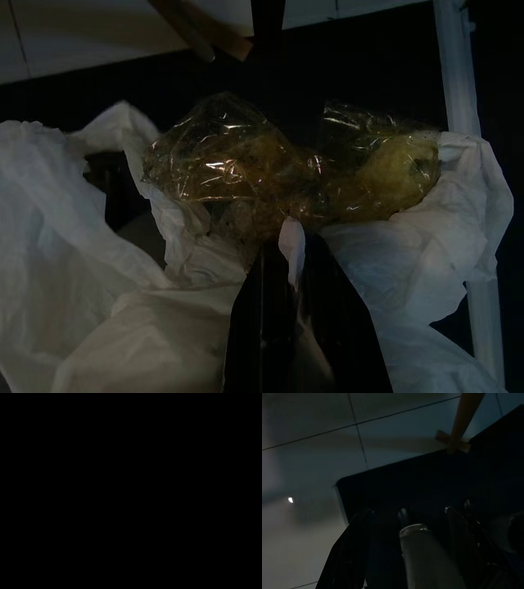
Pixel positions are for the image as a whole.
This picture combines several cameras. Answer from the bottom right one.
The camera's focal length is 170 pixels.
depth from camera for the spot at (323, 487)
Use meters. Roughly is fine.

around 0.63m

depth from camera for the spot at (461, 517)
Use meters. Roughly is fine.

around 0.09m

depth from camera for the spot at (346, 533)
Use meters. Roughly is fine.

around 0.08m

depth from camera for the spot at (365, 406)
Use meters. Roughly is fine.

around 0.64m

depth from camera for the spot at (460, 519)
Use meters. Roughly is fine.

around 0.09m

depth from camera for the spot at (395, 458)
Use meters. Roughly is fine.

around 0.64m

